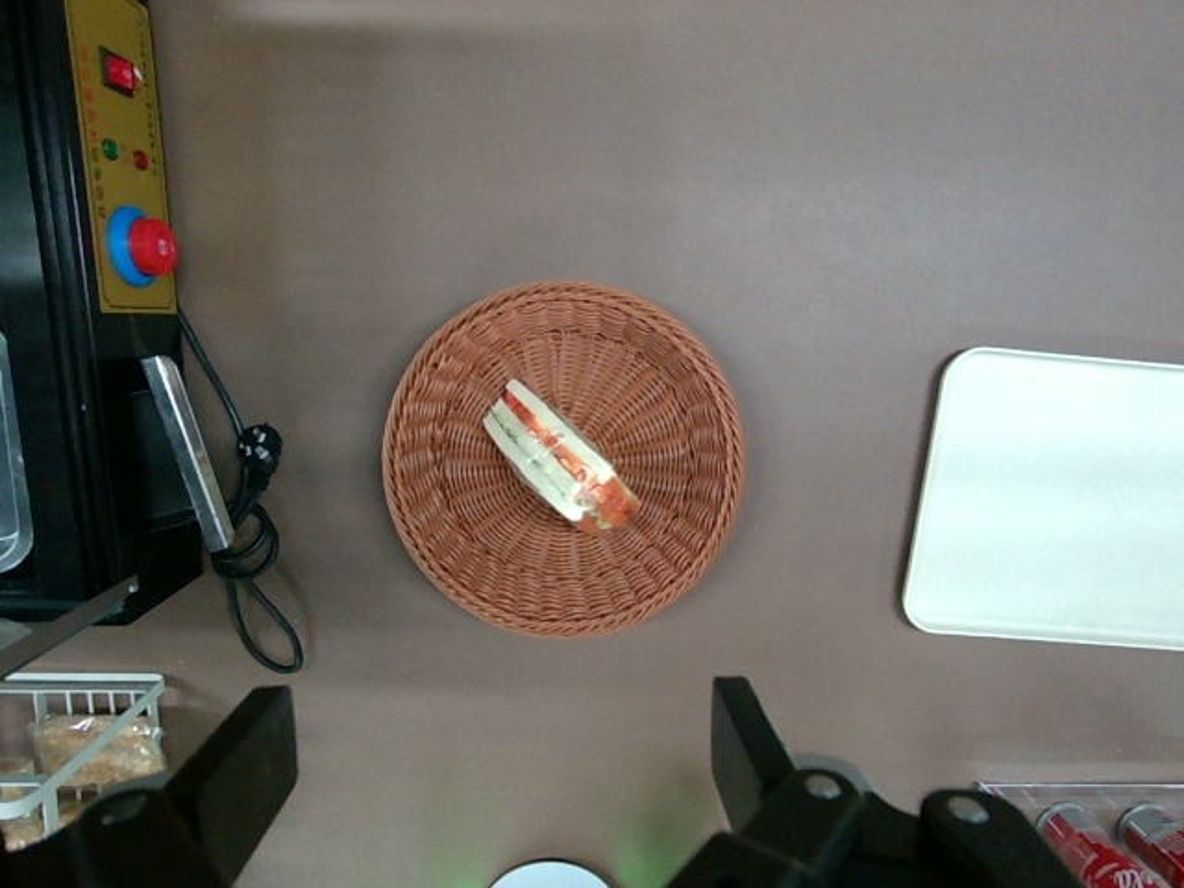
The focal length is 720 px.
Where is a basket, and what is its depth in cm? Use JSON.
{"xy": [446, 537], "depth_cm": 61.3}
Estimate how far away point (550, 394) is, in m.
0.614
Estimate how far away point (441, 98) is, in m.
0.581
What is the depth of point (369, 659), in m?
0.669
